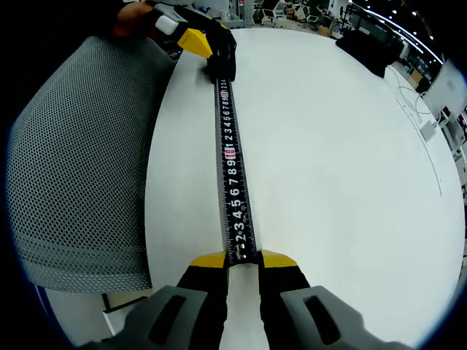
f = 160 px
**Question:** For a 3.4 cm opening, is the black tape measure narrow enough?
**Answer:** yep

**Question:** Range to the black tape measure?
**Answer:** approximately 11.8 cm

